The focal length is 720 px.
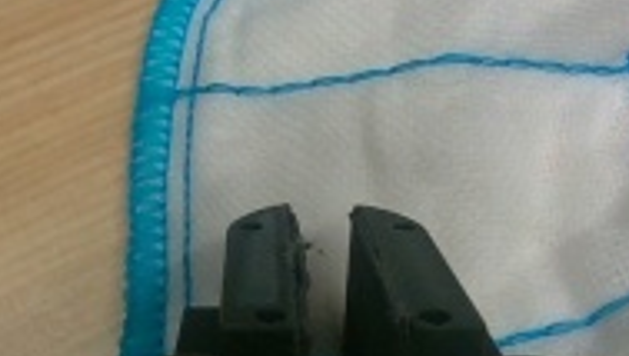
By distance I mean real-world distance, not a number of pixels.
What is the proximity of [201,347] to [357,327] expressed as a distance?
0.072 ft

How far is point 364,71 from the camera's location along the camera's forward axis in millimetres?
137

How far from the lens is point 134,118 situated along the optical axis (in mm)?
129

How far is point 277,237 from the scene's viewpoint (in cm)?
9.3

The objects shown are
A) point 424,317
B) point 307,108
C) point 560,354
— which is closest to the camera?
point 424,317

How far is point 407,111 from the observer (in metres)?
0.133

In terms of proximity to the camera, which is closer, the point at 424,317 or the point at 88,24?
the point at 424,317

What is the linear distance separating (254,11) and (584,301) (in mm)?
80

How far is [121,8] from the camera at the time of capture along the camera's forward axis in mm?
143

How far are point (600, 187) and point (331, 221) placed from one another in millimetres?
50

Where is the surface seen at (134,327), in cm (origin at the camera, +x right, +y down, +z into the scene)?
(-2.8, 2.3, 11.0)

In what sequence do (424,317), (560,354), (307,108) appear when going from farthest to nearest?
(307,108) → (560,354) → (424,317)

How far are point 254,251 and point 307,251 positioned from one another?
14mm

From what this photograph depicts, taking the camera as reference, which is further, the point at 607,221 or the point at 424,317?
the point at 607,221

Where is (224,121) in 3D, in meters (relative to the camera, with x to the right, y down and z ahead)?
(-0.016, -0.010, 0.131)

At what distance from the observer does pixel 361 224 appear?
0.097m

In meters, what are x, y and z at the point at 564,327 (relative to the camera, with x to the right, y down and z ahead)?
(0.039, 0.023, 0.114)

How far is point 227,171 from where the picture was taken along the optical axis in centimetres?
12.6

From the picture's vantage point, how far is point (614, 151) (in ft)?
0.428

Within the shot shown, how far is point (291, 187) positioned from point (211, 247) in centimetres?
2.0

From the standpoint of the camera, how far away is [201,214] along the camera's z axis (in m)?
0.120

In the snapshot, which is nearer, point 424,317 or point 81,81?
point 424,317
